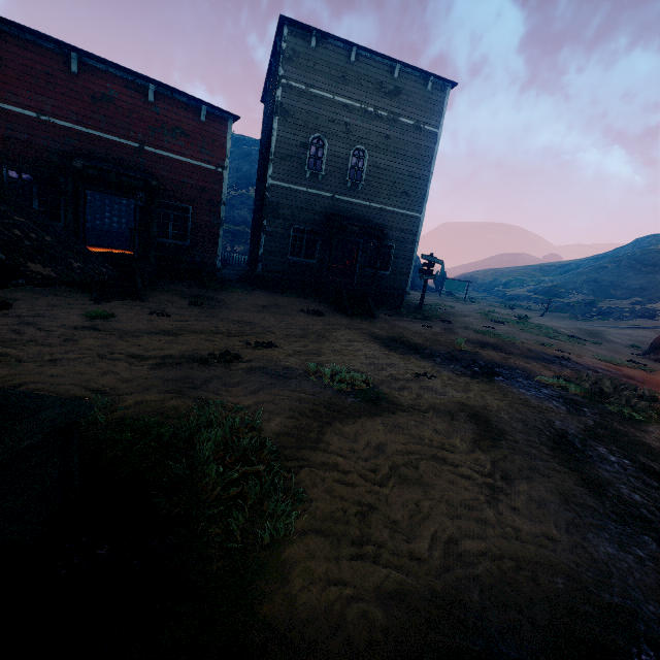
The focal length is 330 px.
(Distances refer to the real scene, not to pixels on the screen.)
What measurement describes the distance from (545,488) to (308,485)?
273cm

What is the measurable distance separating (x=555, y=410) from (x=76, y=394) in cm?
750

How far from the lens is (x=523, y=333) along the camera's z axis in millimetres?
17234

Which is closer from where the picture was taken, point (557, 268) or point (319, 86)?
point (319, 86)

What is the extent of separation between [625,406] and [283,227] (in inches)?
527

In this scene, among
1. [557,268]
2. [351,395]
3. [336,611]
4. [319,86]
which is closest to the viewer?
[336,611]

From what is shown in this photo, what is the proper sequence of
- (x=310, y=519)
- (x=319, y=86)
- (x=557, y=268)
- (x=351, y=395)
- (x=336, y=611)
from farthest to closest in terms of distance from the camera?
1. (x=557, y=268)
2. (x=319, y=86)
3. (x=351, y=395)
4. (x=310, y=519)
5. (x=336, y=611)

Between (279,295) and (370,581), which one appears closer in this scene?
(370,581)

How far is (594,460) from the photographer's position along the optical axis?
15.0 feet

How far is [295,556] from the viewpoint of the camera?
7.88ft

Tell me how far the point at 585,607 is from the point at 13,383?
6038 mm

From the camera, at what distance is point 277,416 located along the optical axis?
14.1ft

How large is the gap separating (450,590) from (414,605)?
0.32 metres

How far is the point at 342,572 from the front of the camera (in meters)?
2.33

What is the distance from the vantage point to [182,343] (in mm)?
6484

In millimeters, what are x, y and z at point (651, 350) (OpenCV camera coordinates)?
(15545, 973, 15969)

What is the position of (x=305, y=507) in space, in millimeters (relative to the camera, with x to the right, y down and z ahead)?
(-211, 1548, 2871)

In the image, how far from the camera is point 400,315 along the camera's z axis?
16.2m

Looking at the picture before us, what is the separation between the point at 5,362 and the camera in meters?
4.49

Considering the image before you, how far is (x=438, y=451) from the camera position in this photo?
4.07 metres

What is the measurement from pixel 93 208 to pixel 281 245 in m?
10.9

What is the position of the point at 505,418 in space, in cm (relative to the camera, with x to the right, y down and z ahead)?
(286, 143, 536)

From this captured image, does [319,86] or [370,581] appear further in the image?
[319,86]
